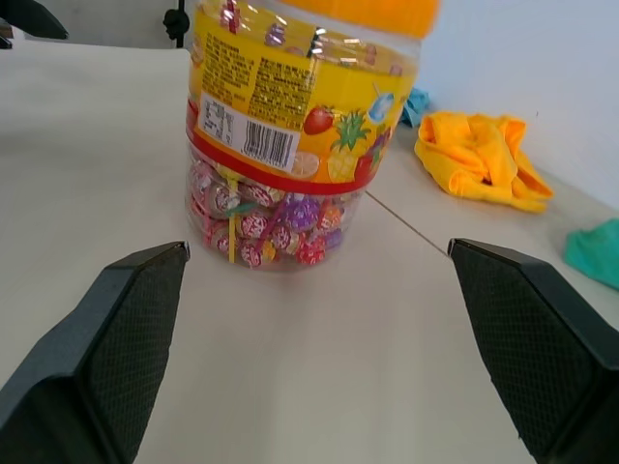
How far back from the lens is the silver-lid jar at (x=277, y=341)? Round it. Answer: silver-lid jar not found
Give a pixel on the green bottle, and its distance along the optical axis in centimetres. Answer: not found
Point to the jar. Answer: (x=291, y=145)
